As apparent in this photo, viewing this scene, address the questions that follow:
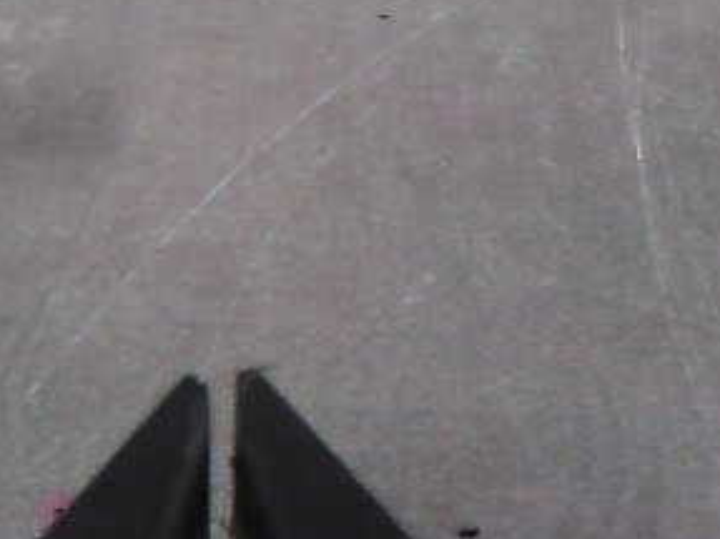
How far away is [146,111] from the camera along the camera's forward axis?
1.232 ft

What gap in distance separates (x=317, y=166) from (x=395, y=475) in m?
0.122

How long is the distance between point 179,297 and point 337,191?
0.228 ft

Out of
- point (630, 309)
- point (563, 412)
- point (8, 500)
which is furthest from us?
point (630, 309)

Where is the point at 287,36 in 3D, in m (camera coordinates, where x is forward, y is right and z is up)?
(0.427, -0.027, 0.089)

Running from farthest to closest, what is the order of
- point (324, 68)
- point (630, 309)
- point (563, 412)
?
1. point (324, 68)
2. point (630, 309)
3. point (563, 412)

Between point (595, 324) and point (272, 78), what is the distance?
148 mm

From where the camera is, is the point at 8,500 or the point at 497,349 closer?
the point at 8,500

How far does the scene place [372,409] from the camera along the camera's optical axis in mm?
287

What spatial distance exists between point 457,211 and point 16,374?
144 millimetres

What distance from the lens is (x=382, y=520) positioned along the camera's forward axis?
0.305 ft

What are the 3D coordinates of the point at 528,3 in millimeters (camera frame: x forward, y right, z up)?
(469, 69, 110)

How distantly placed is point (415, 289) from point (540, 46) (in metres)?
0.158

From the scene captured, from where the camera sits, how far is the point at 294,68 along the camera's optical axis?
0.409 m

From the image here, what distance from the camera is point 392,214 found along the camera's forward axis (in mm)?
349

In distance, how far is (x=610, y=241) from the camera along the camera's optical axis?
35.0 centimetres

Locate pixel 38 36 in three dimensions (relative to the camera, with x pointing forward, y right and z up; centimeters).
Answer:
(40.6, -11.9, 8.7)

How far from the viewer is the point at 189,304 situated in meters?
0.307

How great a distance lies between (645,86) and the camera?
42.5 centimetres

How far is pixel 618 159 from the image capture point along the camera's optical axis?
38.7 centimetres

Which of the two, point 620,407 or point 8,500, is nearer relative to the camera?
point 8,500

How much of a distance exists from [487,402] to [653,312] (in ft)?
0.208

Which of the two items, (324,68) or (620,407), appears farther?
(324,68)
